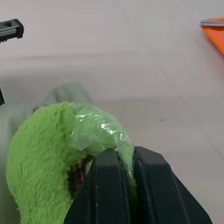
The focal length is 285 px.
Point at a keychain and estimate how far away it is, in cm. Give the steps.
Position in the image: (43, 171)
Opposite edges: (21, 222), (112, 115)
Span in pixels = √((112 - 21)² + (222 - 115)²) = 140 px
Physical span ≈ 5.1 cm
Depth = focal length · physical span / span in pixels = 285 · 5.1 / 140 = 10.4 cm
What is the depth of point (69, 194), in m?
0.095
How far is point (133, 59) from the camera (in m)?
0.428
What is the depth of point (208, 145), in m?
0.318
